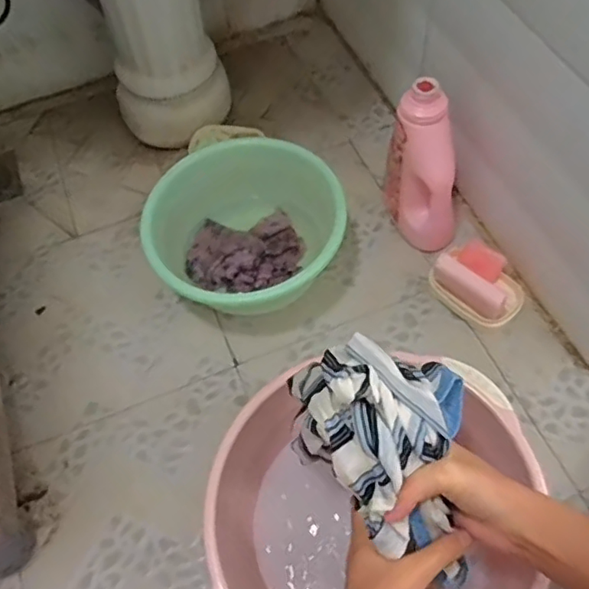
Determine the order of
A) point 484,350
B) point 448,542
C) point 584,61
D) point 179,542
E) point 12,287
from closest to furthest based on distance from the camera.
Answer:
point 448,542
point 584,61
point 179,542
point 484,350
point 12,287

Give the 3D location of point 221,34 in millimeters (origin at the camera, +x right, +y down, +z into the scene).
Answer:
(-142, -506, 1134)

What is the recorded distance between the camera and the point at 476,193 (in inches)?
32.46

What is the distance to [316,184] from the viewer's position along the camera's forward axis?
0.803 meters

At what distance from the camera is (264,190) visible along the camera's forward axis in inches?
33.45

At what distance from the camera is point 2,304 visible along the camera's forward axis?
0.840 metres

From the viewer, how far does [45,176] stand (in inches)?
38.38

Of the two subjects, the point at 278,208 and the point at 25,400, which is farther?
the point at 278,208

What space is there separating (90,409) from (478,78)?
2.137ft

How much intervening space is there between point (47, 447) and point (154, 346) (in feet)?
0.595

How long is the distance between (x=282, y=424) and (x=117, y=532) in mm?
228

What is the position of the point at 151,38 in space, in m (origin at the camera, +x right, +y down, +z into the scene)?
(-0.201, -0.361, 0.821)

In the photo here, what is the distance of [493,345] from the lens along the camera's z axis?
0.753 metres

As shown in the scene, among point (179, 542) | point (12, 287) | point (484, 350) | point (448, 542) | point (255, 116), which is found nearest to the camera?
point (448, 542)

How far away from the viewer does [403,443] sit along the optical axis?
1.321 ft

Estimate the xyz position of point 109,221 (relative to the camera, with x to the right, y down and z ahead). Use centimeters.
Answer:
(-29.0, -11.5, 91.3)

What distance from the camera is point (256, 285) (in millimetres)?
805

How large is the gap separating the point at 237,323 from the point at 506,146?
0.416m

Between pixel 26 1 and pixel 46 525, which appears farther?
pixel 26 1

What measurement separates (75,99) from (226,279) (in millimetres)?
529

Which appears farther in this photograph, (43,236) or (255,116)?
(255,116)

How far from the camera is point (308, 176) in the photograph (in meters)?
0.804

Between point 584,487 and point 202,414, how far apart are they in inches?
17.87
